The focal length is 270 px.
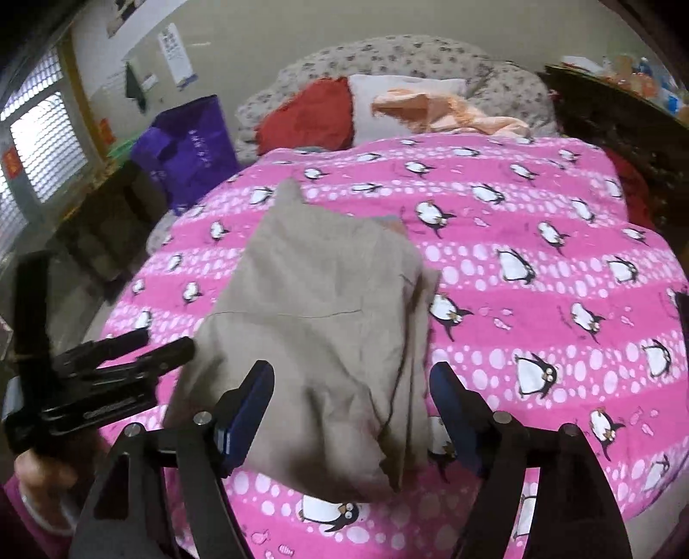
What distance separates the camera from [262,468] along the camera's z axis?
5.54 inches

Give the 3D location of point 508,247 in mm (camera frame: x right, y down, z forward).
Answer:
(198, -59, 283)

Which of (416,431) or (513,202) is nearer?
(416,431)

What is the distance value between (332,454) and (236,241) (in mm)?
393

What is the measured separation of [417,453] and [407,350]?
82 mm

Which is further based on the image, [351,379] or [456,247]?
[456,247]

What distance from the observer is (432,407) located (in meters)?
0.207

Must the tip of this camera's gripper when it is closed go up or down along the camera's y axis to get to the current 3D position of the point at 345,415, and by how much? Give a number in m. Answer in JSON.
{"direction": "down", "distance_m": 0.034}

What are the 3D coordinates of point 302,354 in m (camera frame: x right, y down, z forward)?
(-0.034, 0.043, 0.185)

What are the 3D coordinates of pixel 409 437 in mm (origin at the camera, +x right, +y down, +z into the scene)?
(45, 107, 174)

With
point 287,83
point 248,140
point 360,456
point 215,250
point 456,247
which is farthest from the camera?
point 248,140

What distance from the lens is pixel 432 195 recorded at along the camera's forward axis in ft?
1.083

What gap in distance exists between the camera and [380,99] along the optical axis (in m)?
0.625

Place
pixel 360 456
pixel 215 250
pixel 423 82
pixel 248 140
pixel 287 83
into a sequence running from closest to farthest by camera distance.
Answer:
pixel 360 456 < pixel 215 250 < pixel 423 82 < pixel 287 83 < pixel 248 140

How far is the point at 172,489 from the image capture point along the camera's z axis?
179 mm

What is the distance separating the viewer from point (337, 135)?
0.783 metres

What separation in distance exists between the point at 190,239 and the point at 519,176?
2.049 ft

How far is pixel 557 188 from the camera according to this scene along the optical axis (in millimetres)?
315

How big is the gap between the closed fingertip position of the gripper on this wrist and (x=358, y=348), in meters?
0.054

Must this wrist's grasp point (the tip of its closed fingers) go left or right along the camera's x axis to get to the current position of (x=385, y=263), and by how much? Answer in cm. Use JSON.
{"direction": "right", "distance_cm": 2.8}

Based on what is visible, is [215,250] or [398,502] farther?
[215,250]

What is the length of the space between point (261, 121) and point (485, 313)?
1.116 m

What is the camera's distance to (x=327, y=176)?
0.439 metres

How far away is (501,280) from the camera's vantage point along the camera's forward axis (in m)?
0.269

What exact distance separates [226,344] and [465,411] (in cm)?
19.7

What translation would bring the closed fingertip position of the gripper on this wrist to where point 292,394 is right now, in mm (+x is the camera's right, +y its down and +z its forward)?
(-37, 27, 28)

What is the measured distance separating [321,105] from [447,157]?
0.599 m
